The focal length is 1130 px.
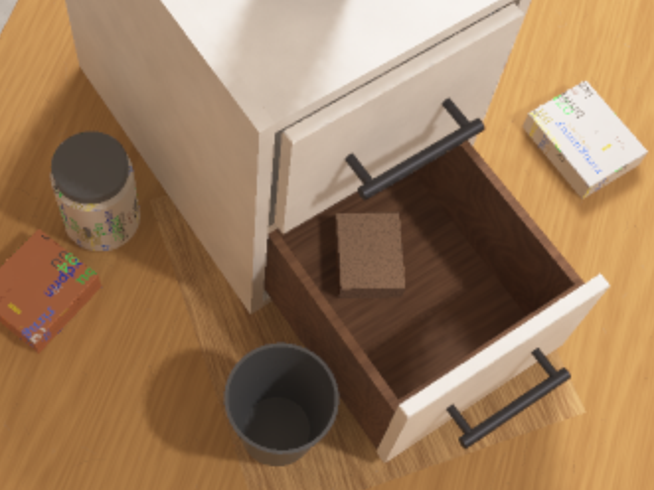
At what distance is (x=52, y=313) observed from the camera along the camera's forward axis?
992 millimetres

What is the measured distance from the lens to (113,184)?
0.96 m

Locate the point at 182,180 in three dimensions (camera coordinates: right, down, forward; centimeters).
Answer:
(-12.8, -5.7, 99.7)

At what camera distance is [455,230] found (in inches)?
42.21

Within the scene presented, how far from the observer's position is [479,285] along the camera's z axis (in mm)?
1050

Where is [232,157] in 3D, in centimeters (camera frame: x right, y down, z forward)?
(-6.9, -6.4, 82.1)

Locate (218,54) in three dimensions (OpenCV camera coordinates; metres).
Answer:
(-0.073, -0.128, 0.758)

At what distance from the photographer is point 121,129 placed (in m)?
1.11

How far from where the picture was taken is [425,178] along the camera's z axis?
1077 mm

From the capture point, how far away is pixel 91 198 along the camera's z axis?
0.95m

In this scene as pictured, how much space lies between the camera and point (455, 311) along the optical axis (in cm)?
103.8

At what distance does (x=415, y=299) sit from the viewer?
1.04 meters
